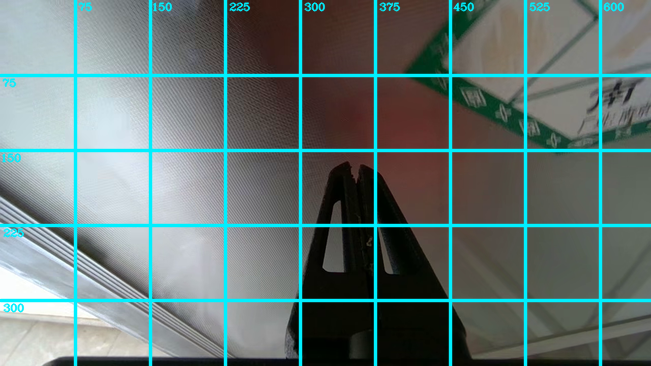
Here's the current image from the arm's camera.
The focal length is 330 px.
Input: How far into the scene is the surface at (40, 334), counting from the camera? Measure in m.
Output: roughly 1.67 meters
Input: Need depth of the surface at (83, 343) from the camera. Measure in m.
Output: roughly 1.56 meters
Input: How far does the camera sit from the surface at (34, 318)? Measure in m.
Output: roughly 1.74 meters
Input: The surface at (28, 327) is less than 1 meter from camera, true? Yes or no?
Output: no
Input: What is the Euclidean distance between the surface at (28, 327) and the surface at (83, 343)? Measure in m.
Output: roughly 0.43 meters
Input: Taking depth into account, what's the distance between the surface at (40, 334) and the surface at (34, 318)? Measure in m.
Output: roughly 0.13 meters
